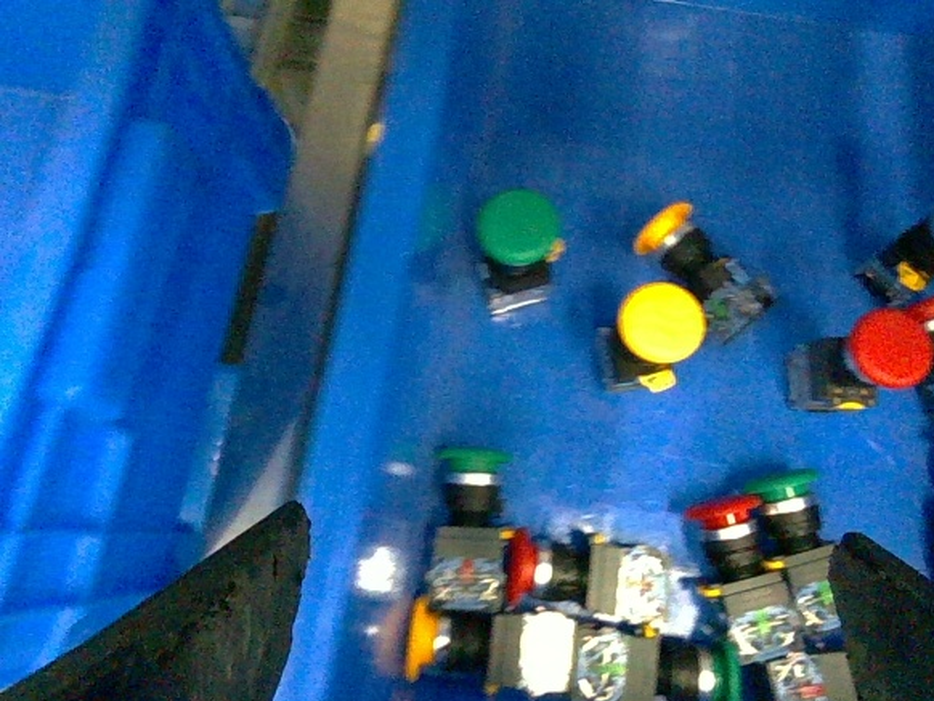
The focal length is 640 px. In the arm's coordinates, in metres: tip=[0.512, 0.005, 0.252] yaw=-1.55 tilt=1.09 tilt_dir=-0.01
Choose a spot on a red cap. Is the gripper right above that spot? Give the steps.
Red cap: at (889, 345)
Going straight down, the gripper lands at: (491, 699)
Error right in the picture ≈ 0.169 m
Error up in the picture ≈ 0.136 m
Picture right, in the arm's axes = (cos(yaw), sin(yaw)) = (cos(-1.55), sin(-1.55)) = (0.021, -1.000)
Picture up, in the arm's axes = (-sin(yaw), cos(yaw)) = (1.000, 0.021)
Move = error right × picture right + error up × picture up = 0.169 × (0.021, -1.000) + 0.136 × (1.000, 0.021) = (0.140, -0.166) m
Goal = tip + move = (0.512, 0.005) + (0.140, -0.166) = (0.652, -0.161) m
Distance to move = √(0.140² + (-0.166)²) = 0.217 m
Lined up (within 0.02 m)? 0.217 ≥ 0.02, so no
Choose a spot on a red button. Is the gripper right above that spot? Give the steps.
Red button: at (522, 552)
Going straight down, the gripper lands at: (491, 699)
Error right in the picture ≈ 0.011 m
Error up in the picture ≈ 0.059 m
Picture right, in the arm's axes = (cos(yaw), sin(yaw)) = (cos(-1.55), sin(-1.55)) = (0.021, -1.000)
Picture up, in the arm's axes = (-sin(yaw), cos(yaw)) = (1.000, 0.021)
Move = error right × picture right + error up × picture up = 0.011 × (0.021, -1.000) + 0.059 × (1.000, 0.021) = (0.059, -0.010) m
Goal = tip + move = (0.512, 0.005) + (0.059, -0.010) = (0.571, -0.005) m
Distance to move = √(0.059² + (-0.010)²) = 0.060 m
Lined up (within 0.02 m)? 0.060 ≥ 0.02, so no
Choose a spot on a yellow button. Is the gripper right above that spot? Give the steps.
Yellow button: at (661, 321)
Going straight down, the gripper lands at: (491, 699)
Error right in the picture ≈ 0.066 m
Error up in the picture ≈ 0.142 m
Picture right, in the arm's axes = (cos(yaw), sin(yaw)) = (cos(-1.55), sin(-1.55)) = (0.021, -1.000)
Picture up, in the arm's axes = (-sin(yaw), cos(yaw)) = (1.000, 0.021)
Move = error right × picture right + error up × picture up = 0.066 × (0.021, -1.000) + 0.142 × (1.000, 0.021) = (0.143, -0.063) m
Goal = tip + move = (0.512, 0.005) + (0.143, -0.063) = (0.655, -0.058) m
Distance to move = √(0.143² + (-0.063)²) = 0.156 m
Lined up (within 0.02 m)? 0.156 ≥ 0.02, so no
